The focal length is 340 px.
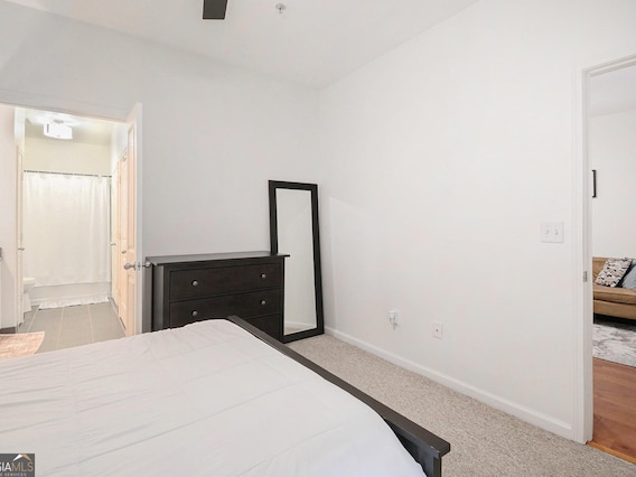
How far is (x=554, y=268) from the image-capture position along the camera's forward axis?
2027 millimetres

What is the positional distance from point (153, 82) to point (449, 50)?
7.96 feet

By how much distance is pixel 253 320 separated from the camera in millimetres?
3006

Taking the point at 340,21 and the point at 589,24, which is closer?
the point at 589,24

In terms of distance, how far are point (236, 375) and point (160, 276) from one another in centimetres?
165

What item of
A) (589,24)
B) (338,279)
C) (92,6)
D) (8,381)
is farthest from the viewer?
(338,279)

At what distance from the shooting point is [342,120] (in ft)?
12.0

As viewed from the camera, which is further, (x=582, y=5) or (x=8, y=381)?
(x=582, y=5)

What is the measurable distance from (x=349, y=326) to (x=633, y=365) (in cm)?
252

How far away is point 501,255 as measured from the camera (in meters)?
2.29

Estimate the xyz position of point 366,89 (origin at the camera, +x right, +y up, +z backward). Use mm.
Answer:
(476, 1451, -3324)

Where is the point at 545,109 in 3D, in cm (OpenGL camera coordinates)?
(137, 78, -205)

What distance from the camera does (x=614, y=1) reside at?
1.77 meters

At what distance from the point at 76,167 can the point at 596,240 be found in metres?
8.26

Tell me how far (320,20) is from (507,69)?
55.0 inches

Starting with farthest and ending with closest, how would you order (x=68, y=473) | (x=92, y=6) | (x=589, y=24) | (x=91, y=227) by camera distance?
1. (x=91, y=227)
2. (x=92, y=6)
3. (x=589, y=24)
4. (x=68, y=473)

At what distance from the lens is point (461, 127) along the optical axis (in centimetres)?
250

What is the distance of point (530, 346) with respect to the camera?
2146 millimetres

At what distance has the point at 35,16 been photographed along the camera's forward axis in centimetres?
252

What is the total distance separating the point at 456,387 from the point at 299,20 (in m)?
3.01

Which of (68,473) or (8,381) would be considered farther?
(8,381)

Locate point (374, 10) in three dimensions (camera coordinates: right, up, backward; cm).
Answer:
(41, 165, -248)

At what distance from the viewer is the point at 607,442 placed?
192 cm
